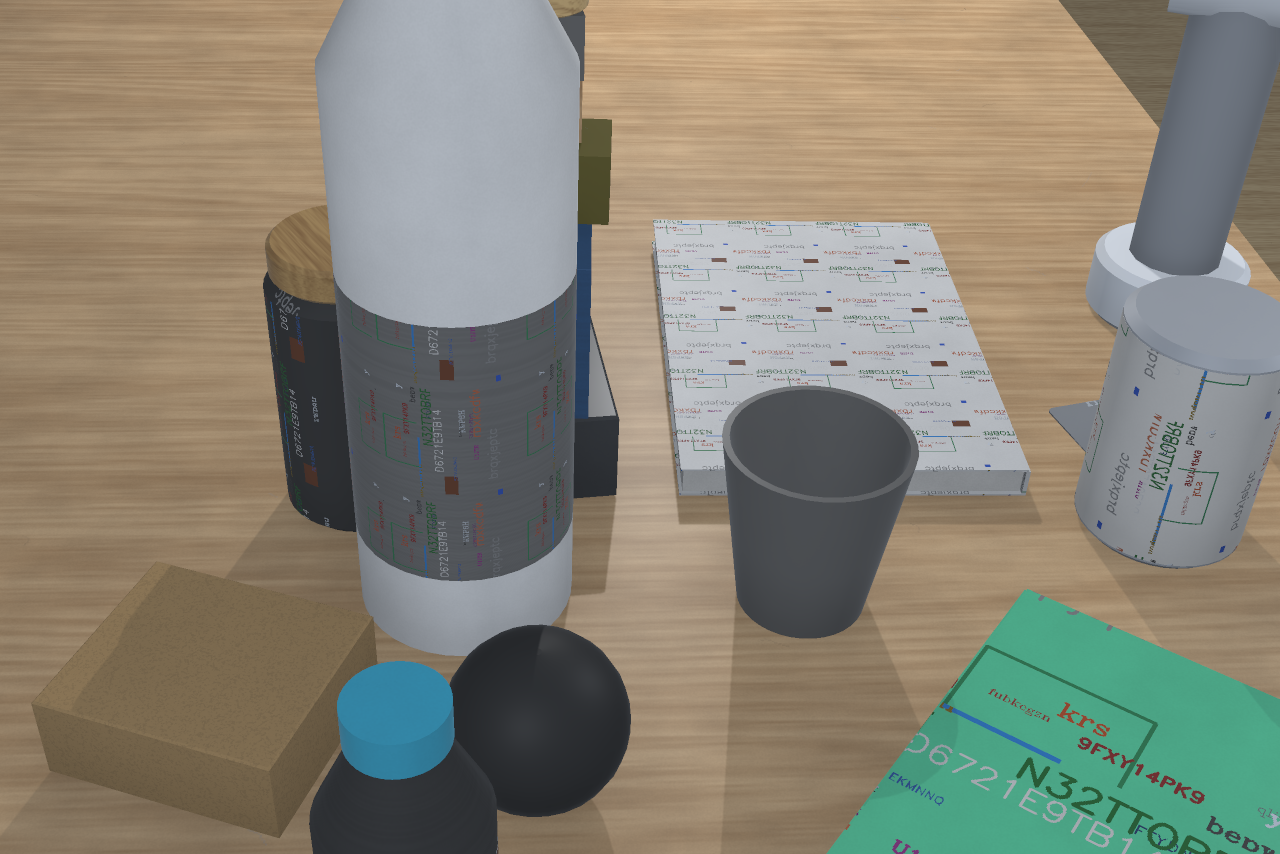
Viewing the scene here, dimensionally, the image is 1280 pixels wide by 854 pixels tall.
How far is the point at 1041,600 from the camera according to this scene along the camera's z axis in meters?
0.61

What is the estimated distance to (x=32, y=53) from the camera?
42.50 inches

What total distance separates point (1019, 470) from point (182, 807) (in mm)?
389

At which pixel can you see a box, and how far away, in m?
(206, 697), 0.543 m

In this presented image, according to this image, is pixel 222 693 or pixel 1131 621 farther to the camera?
pixel 1131 621

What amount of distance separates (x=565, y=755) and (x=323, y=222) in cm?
24.7

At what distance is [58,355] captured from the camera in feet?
2.55

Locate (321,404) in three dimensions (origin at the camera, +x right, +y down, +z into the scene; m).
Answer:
(-0.130, -0.009, 0.628)

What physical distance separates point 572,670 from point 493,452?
8.8cm

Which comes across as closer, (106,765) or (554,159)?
(554,159)

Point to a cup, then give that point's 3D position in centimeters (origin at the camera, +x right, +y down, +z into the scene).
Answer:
(804, 538), at (6.3, 4.3, 58.9)

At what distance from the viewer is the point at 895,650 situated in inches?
24.69

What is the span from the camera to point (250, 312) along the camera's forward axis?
81.6cm

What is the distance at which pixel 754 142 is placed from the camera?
3.306 feet

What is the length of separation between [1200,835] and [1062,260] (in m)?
0.45

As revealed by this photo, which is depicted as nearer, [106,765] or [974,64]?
[106,765]

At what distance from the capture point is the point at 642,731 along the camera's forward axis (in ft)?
1.92

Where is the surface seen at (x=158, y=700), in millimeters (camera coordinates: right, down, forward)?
(-169, 96, 541)

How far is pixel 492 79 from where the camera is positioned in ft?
1.58
